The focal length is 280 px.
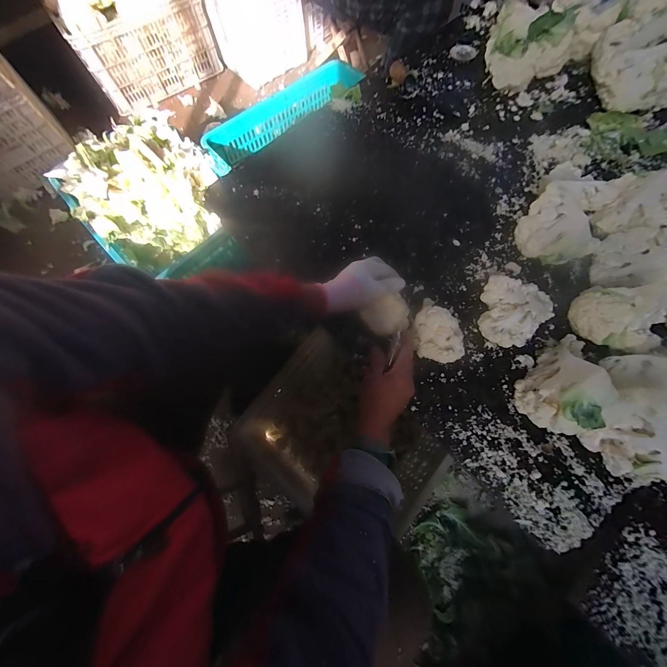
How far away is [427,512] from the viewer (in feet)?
2.46

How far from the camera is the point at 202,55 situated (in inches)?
50.90

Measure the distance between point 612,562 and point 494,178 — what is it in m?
0.68

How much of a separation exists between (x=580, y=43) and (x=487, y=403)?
83.4 cm

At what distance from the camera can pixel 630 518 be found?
16.18 inches

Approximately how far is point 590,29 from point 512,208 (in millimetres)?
479

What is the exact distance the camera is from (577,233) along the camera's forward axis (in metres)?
0.46

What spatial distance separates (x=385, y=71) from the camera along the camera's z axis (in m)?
0.73

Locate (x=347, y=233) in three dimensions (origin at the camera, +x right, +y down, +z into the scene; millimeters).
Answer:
(28, -204, 577)

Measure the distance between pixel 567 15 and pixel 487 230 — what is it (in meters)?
0.46

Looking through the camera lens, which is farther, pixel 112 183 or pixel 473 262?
pixel 112 183

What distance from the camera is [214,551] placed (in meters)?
0.24

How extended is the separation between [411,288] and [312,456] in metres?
0.43

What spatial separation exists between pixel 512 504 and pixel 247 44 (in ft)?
6.35

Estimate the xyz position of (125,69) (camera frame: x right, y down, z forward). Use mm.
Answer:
(-870, -1106, 1189)

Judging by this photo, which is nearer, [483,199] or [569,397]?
[569,397]

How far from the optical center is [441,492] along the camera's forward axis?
76.7cm

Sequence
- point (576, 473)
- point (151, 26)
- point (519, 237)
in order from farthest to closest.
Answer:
point (151, 26)
point (519, 237)
point (576, 473)

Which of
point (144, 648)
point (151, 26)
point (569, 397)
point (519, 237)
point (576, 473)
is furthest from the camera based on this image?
point (151, 26)

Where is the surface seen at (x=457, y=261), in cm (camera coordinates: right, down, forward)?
(23.6, -13.6, 54.1)

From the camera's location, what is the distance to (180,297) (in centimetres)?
31.4

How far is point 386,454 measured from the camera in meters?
0.34

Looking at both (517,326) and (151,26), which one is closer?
(517,326)
